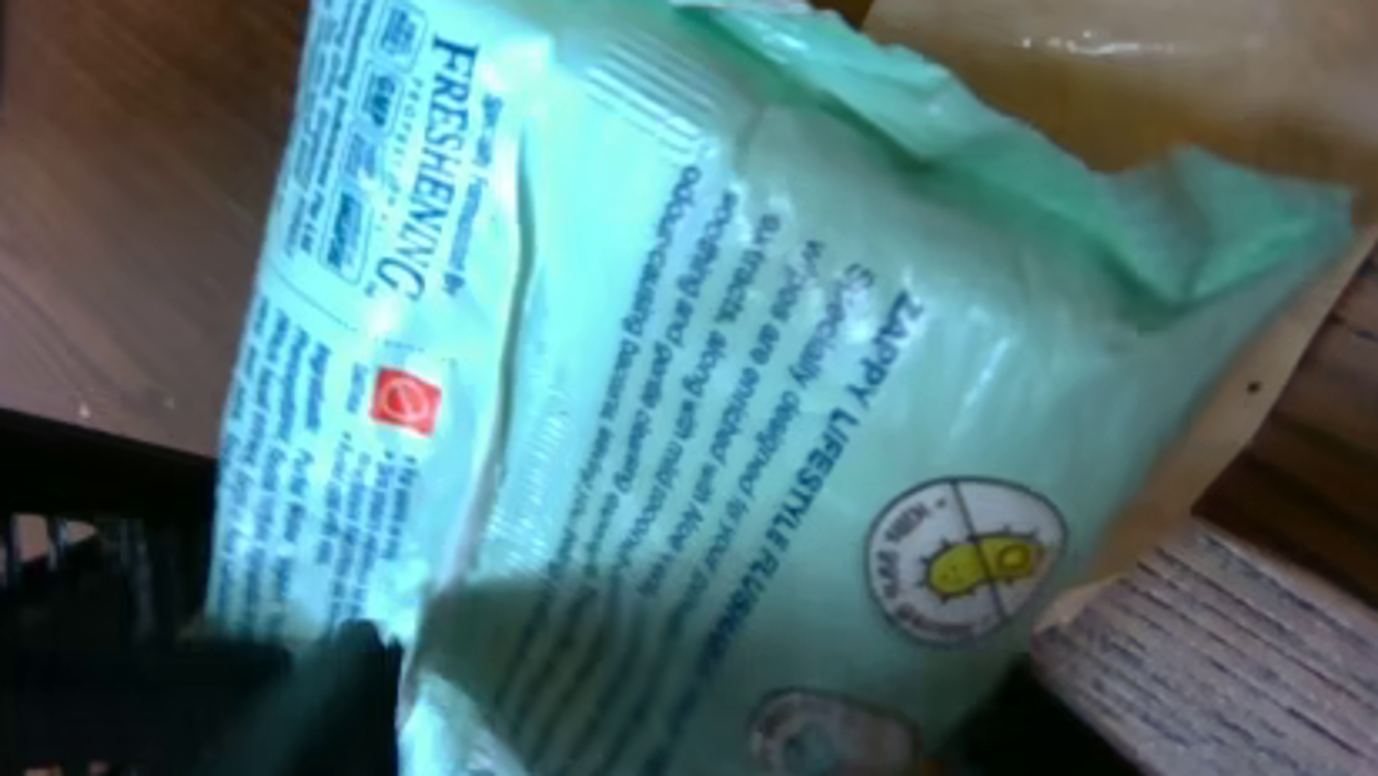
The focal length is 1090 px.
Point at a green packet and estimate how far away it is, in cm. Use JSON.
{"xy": [734, 356], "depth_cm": 7.8}
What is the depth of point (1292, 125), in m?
0.10
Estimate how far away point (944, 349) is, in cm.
7.3
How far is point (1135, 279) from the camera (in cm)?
7.4
